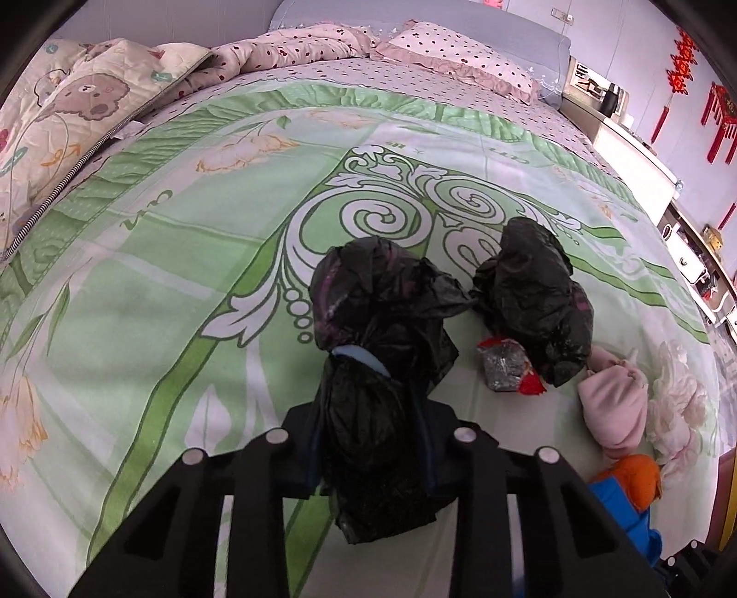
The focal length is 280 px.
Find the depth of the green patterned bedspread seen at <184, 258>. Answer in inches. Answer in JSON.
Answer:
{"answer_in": 6.2}
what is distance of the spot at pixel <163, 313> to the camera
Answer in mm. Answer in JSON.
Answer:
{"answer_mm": 133}
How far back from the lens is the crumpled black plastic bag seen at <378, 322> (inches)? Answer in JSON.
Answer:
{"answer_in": 3.9}
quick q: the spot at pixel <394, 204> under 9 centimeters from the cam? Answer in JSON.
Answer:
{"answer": false}
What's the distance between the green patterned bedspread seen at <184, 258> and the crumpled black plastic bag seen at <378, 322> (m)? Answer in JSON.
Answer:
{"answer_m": 0.144}
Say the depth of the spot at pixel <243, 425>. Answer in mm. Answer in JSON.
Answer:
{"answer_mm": 108}
